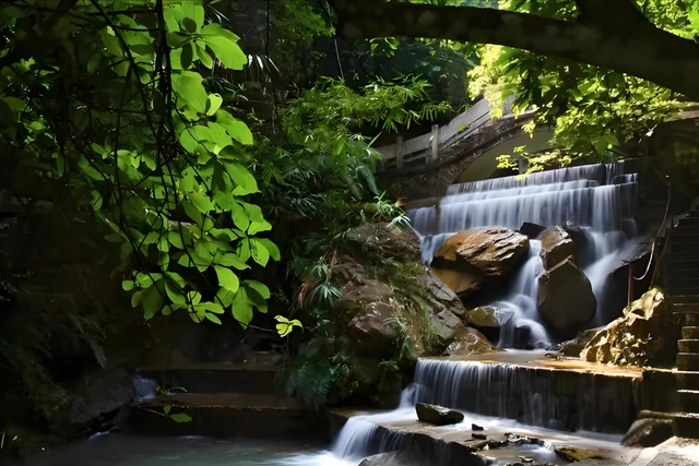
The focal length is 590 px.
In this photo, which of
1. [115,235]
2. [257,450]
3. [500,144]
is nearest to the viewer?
[115,235]

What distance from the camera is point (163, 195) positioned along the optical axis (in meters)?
1.52

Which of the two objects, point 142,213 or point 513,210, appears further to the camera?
point 513,210

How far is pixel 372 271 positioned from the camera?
9734 mm

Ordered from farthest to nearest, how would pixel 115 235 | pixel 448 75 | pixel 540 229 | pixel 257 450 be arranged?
pixel 448 75 → pixel 540 229 → pixel 257 450 → pixel 115 235

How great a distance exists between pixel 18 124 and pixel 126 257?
1.38 ft

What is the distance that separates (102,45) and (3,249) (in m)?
0.69

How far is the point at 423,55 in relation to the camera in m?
18.8

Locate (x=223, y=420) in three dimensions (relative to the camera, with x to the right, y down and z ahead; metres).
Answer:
(-1.74, 2.60, 8.12)

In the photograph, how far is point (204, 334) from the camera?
11.0m

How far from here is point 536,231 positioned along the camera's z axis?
11711 millimetres

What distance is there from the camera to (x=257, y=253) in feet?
4.85

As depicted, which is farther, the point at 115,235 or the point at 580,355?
the point at 580,355

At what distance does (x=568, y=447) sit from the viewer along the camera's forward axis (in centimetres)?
531

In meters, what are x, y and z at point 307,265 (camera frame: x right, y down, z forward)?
(-0.68, 0.53, 9.45)

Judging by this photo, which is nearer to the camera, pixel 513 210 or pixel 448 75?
pixel 513 210

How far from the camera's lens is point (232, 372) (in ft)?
30.6

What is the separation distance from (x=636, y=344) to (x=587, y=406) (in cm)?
141

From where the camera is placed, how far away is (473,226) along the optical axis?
1290 cm

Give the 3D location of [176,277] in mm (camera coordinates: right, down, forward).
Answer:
(-419, 109, 1424)

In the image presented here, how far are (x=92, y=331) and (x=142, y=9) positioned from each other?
8392 millimetres

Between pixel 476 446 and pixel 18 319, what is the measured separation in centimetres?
402

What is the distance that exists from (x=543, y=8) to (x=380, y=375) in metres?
6.39
